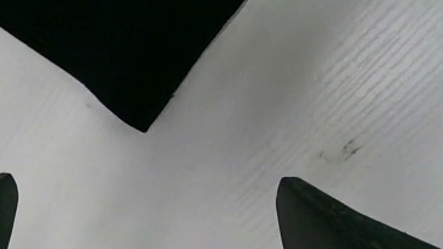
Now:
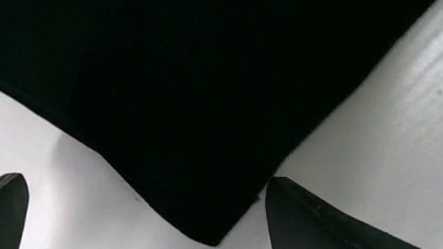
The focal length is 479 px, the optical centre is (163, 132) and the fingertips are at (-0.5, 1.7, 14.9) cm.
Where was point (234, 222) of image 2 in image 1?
[159, 114]
